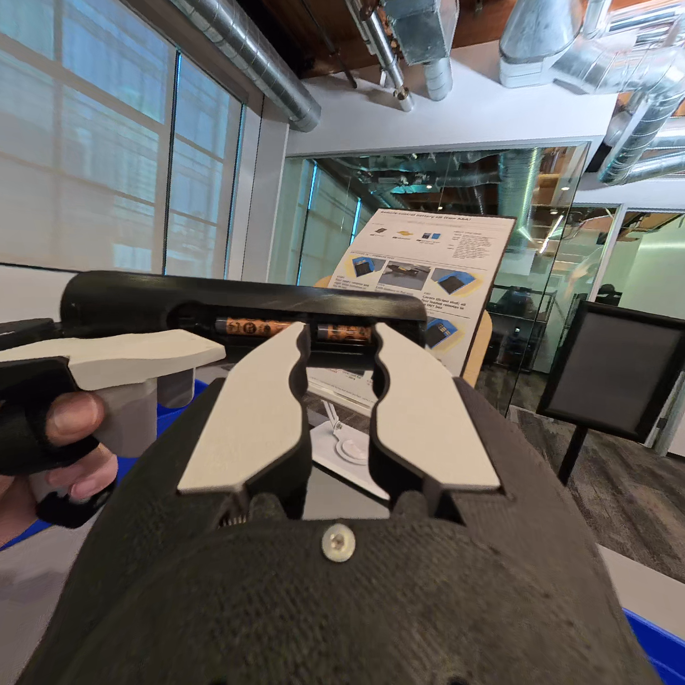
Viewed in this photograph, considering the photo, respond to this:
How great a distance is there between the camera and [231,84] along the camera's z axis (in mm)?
2906

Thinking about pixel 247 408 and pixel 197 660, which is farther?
pixel 247 408

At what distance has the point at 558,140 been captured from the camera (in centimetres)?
216.0

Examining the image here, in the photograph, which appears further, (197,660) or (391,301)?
(391,301)

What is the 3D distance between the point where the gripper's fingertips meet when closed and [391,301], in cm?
3.1

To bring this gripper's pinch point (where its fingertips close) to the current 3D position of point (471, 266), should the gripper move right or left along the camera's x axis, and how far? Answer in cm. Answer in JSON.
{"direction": "right", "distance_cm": 22.1}

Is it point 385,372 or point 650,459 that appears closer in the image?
point 385,372

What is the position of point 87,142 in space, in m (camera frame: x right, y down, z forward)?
(-1.948, -1.526, 2.193)

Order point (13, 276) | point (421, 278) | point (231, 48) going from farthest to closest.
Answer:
point (231, 48), point (13, 276), point (421, 278)

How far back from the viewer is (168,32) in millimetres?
2365

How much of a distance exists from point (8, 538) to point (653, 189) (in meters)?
4.489

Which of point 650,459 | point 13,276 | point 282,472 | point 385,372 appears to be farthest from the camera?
point 650,459

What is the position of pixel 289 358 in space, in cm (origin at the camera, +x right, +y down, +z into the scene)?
(-1.9, 0.6, 10.4)

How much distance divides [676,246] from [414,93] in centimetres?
310.7

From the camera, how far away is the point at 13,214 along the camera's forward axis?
1.964m

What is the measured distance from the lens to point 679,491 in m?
2.227

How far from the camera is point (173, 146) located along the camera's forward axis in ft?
8.855

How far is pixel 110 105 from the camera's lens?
2.247 meters

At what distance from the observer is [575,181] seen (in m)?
2.178

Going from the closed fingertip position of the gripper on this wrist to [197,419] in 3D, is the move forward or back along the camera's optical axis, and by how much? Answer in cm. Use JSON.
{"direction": "back", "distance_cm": 6.6}

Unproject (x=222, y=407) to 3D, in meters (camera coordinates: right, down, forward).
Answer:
(-0.035, 0.019, 0.083)

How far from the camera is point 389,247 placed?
57.1 centimetres

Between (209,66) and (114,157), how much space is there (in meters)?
1.283

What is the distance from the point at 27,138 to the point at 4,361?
9.969ft

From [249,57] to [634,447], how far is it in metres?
5.165

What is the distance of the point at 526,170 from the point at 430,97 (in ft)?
5.546

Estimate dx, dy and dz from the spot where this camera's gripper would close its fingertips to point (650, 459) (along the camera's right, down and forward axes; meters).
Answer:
(2.975, 1.139, 2.633)
